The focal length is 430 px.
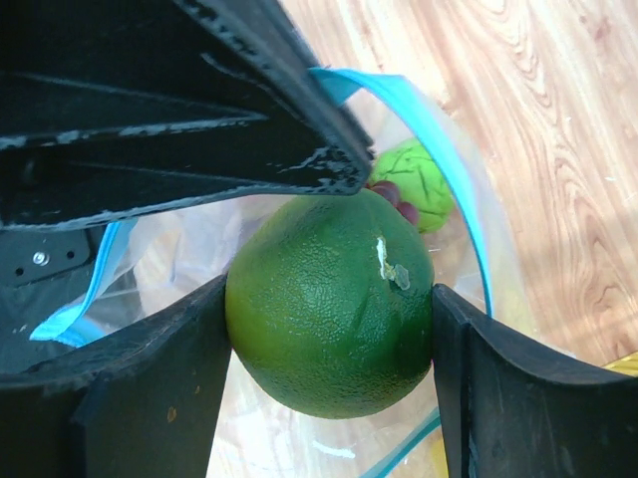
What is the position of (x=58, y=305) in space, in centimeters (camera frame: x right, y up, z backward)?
(-20.3, -5.2, -34.7)

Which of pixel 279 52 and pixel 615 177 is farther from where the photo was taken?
pixel 615 177

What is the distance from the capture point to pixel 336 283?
114mm

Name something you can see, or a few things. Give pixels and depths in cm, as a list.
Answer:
- round dark green fruit [332,300]: 11.3 cm
- light green fruit [416,178]: 32.4 cm

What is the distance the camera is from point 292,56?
7.9cm

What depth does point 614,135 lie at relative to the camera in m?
0.360

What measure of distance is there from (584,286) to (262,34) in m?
0.363

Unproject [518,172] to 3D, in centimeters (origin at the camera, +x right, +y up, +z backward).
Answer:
(17.3, 5.7, -35.8)

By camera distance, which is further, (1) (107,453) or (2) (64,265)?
(2) (64,265)

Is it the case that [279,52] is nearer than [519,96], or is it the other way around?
[279,52]

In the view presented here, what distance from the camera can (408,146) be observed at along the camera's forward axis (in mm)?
346

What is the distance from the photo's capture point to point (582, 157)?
358mm

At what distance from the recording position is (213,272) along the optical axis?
35.3 cm

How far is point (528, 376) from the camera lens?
6.2cm

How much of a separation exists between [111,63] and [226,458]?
32.5cm

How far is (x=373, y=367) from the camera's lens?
4.52 inches

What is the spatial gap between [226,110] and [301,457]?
31.2 centimetres

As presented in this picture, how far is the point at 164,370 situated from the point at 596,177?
15.28 inches
